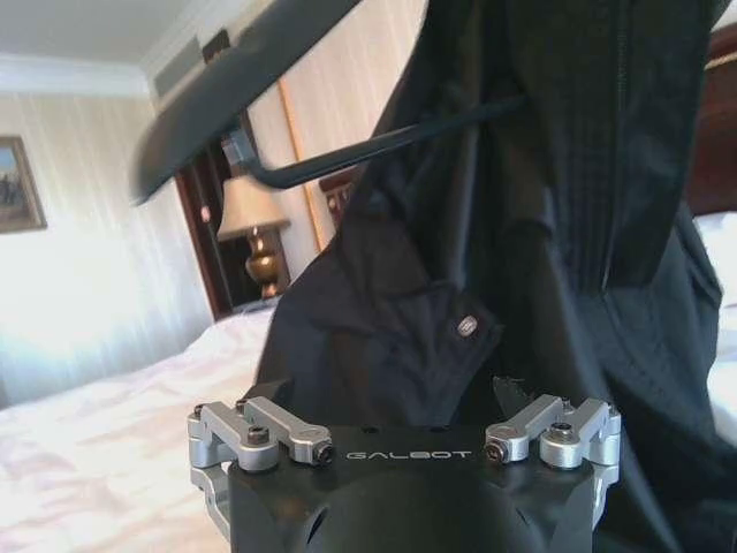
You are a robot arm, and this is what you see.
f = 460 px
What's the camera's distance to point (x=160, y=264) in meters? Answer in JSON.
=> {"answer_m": 3.59}
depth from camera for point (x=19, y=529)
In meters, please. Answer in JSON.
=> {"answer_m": 0.59}
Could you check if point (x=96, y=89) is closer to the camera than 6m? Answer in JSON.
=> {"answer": true}
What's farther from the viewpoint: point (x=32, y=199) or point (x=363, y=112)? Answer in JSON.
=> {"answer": "point (x=32, y=199)"}
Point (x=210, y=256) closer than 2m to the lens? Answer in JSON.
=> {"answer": false}
